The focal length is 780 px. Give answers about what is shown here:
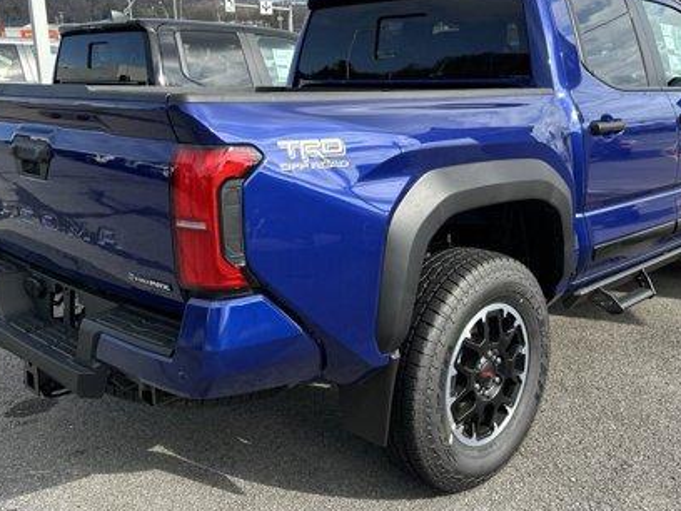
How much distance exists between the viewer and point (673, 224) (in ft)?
13.5

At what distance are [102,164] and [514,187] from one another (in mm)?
1489

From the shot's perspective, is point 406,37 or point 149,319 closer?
point 149,319

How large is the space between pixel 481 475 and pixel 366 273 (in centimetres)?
103

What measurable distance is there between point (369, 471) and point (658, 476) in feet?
3.66

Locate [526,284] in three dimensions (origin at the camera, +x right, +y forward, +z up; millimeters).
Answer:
(724, 3034, -112)

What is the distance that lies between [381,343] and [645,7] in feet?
8.80

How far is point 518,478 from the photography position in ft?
10.1

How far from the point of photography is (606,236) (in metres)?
3.59

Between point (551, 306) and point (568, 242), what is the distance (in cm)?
38

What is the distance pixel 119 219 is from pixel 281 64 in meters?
5.36

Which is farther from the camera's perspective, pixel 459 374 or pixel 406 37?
pixel 406 37

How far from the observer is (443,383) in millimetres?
2767

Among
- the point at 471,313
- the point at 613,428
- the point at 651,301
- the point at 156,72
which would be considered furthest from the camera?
the point at 156,72

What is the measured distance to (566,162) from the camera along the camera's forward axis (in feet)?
10.7

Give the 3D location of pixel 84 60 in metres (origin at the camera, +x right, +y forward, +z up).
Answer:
(-2.32, 7.04, 1.77)

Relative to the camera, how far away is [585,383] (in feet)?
12.7

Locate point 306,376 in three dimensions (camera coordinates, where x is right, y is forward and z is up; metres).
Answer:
(-0.11, 2.51, -0.38)

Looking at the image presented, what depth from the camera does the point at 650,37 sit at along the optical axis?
4.05 metres

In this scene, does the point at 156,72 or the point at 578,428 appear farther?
the point at 156,72

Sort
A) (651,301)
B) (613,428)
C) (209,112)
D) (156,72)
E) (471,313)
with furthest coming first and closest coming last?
(156,72) → (651,301) → (613,428) → (471,313) → (209,112)

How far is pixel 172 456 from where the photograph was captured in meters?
3.29

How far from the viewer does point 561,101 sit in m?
3.26
